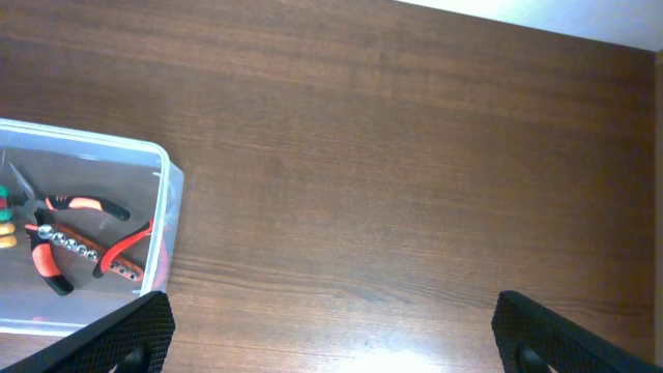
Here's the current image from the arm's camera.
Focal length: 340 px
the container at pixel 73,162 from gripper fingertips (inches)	17.4
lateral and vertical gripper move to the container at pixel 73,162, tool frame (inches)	left: 12.3, down: 2.8
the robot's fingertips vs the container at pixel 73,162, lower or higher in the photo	lower
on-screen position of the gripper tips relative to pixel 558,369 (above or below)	above
